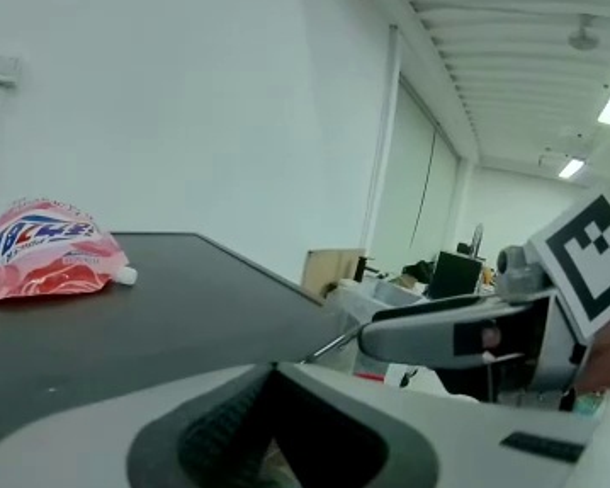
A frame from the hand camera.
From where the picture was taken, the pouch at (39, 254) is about 20.2 centimetres away.
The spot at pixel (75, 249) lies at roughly 24.0 centimetres from the camera.
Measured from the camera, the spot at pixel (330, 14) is 109.7 centimetres away.
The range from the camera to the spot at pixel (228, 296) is 31.3 centimetres.
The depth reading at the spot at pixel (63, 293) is 19.9 centimetres.
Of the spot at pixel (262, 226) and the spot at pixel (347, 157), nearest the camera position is the spot at pixel (262, 226).
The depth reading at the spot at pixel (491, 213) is 375.2 centimetres.
